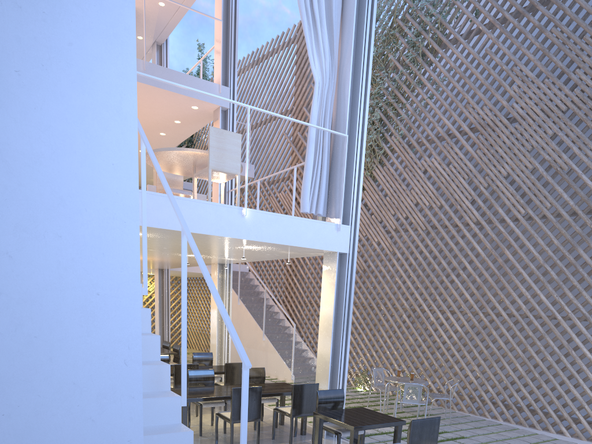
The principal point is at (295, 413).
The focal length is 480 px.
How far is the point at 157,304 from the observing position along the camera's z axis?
20.1 feet

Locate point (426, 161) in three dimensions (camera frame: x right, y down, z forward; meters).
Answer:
(1.24, -2.40, 4.53)

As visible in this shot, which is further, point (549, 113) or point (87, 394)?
point (549, 113)

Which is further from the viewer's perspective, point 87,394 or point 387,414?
point 387,414

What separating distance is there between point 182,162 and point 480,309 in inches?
109

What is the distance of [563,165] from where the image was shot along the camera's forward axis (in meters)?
3.56

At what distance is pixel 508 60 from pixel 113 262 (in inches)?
183

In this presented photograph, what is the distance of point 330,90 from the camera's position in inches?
113

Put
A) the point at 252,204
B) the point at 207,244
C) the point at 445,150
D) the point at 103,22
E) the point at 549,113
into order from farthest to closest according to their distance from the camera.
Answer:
the point at 252,204 > the point at 445,150 > the point at 549,113 > the point at 207,244 > the point at 103,22

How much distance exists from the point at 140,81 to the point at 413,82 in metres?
2.47

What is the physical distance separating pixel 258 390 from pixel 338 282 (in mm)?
952

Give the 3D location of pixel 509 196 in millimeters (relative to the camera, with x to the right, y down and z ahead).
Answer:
(1744, -1776, 3893)

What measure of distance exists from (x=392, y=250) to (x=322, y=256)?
1048mm

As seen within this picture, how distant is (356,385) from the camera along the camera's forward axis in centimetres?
526

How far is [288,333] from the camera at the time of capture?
20.3ft

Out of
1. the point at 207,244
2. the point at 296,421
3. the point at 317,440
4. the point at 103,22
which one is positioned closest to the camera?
the point at 103,22

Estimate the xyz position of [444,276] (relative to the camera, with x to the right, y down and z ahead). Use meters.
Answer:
(1.38, -1.27, 4.43)

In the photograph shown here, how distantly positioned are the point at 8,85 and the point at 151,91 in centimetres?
432

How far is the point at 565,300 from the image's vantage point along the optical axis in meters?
4.76

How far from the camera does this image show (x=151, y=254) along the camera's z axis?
393 centimetres

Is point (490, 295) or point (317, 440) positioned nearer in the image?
point (317, 440)

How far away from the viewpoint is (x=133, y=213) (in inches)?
22.7

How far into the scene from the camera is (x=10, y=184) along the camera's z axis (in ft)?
1.66
